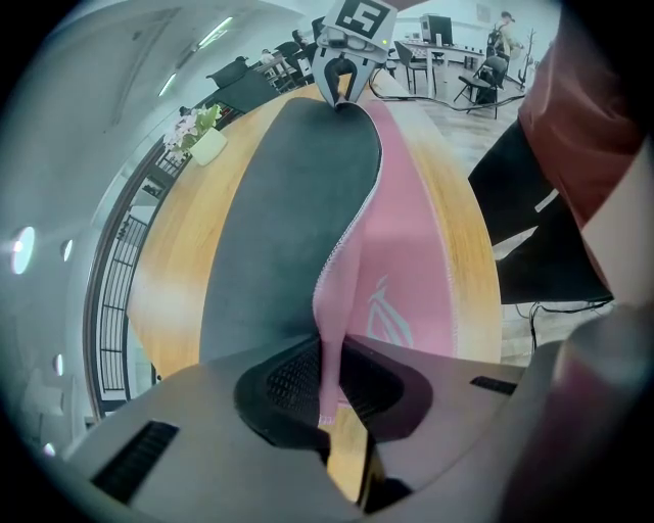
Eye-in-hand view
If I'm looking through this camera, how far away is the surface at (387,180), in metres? Approx. 0.154 metres.
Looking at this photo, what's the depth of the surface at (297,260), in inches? Approx. 5.5 inches.
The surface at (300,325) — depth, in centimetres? Approx. 12.4 centimetres.
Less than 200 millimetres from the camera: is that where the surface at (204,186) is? Nope.
